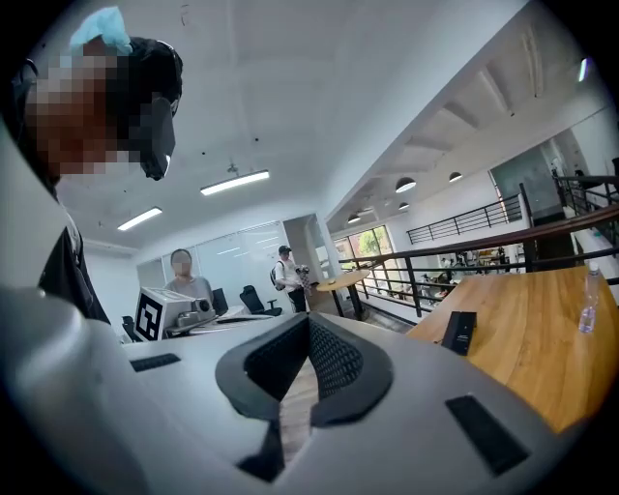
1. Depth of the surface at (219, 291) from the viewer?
2.37 m
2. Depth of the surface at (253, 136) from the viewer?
2.16 m
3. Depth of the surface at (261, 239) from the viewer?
3.16 m
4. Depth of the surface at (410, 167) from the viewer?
4.65 m
